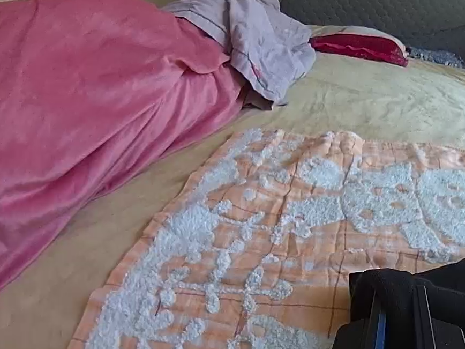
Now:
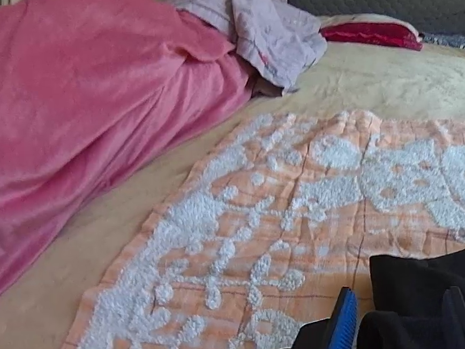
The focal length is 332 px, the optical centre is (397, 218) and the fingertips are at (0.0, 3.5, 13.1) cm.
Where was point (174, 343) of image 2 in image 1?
[178, 341]
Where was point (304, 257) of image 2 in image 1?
[292, 270]
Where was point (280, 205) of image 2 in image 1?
[270, 220]
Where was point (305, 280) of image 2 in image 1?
[292, 290]
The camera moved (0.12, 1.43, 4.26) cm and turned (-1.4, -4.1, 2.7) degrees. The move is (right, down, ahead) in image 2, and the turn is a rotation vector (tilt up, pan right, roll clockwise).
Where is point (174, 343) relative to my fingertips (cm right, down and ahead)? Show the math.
Match in image 1: (178, 341)
Lens distortion: significant, but it mostly cancels in the depth
Without the rotation = (178, 341) rotated by (1.4, 4.1, -2.7) degrees = (218, 336)
Disparity in x = 218 − 174 = 44 px
Pixels from centre = 218 − 397 = -179 px
Depth = (focal length × move right − pixels from centre × move ahead) / disparity = (332 × 0.12 − (-179) × 4.26) / 44 = (39.84 − (-762.54)) / 44 = 802.38 / 44 = 18.2 cm
Right of the camera ≈ -15.7 cm
Down from the camera ≈ 8.8 cm
Offset = (right, down, depth) − fingertips = (-15.7, 8.8, 18.2) − (0.0, 3.5, 13.1) = (-15.7, 5.3, 5.1) cm
Between the fingers? no
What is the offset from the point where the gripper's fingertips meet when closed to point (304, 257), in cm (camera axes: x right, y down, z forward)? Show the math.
Match in image 1: (292, 270)
Lens distortion: too large to triangulate
Estimated depth ≈ 26.5 cm
Right of the camera ≈ -7.7 cm
Down from the camera ≈ 3.2 cm
Offset = (right, down, depth) − fingertips = (-7.7, 3.2, 26.5) − (0.0, 3.5, 13.1) = (-7.7, -0.3, 13.4) cm
Between the fingers? no
